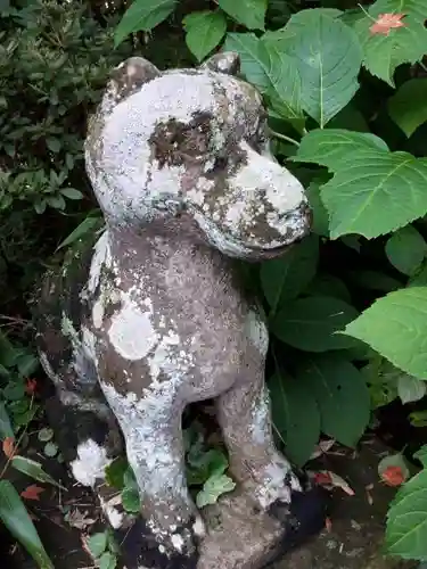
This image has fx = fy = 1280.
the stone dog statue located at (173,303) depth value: 1.43 m
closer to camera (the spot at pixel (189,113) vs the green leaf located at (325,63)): the spot at pixel (189,113)
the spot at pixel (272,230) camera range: 1.32 m
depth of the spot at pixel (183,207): 1.34 m
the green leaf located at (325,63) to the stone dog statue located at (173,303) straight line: 0.38 m
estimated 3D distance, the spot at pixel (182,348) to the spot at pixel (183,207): 0.18 m
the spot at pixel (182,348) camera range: 1.44 m
